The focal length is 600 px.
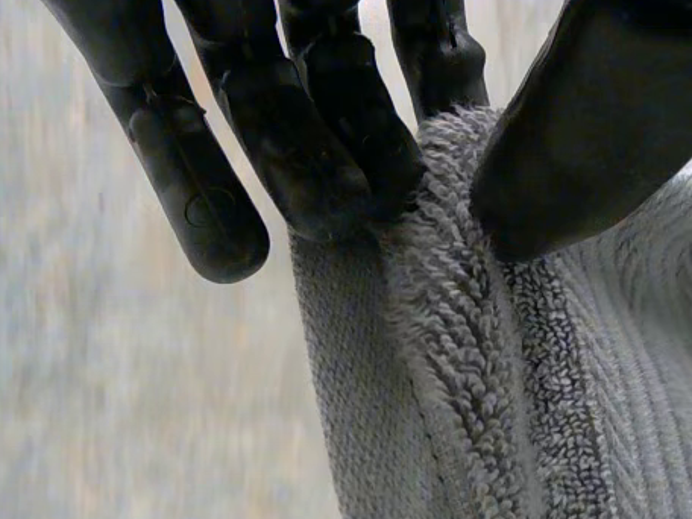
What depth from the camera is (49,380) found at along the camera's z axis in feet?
1.89

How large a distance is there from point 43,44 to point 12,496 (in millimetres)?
433

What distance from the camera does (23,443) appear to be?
56.7 cm

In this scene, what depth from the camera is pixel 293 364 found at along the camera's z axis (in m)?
0.60

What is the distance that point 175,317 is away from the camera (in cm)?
59.7

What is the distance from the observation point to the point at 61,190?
1.982 feet

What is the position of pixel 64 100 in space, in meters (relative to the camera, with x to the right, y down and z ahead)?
(-0.277, -0.157, 0.617)

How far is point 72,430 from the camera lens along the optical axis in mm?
573

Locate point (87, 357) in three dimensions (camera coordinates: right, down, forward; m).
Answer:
(-0.243, 0.093, 0.584)

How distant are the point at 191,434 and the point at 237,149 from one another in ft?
0.94

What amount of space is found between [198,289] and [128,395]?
0.12 meters

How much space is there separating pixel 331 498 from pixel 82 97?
468 mm

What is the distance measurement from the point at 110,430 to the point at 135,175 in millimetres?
247

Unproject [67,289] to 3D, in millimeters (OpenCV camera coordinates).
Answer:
(-264, 28, 591)

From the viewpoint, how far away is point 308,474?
1.924ft

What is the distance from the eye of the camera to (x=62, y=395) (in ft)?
1.89

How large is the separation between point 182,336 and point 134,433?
10.0 centimetres

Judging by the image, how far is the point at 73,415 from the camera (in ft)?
1.89
